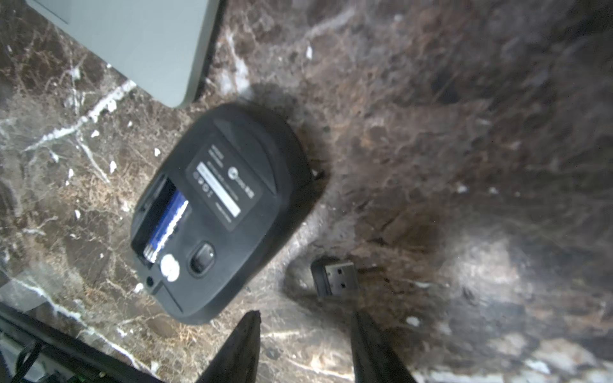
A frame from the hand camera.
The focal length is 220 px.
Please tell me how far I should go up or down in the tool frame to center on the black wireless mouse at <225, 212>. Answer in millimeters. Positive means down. -47
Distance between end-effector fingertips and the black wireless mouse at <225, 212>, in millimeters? 56
